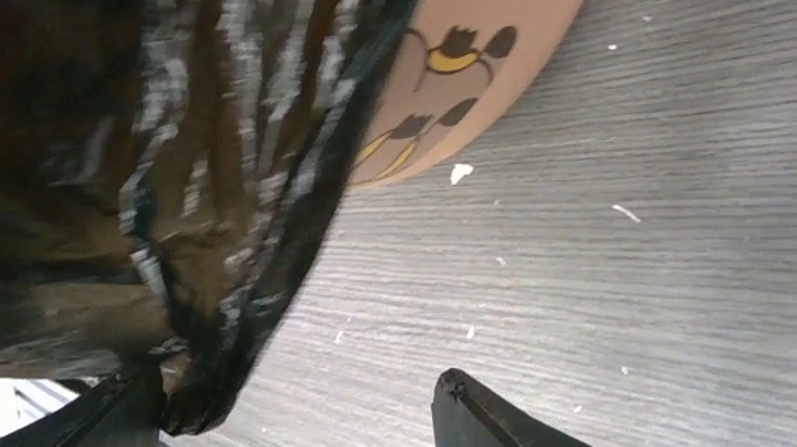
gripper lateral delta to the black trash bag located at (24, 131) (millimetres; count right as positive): -38
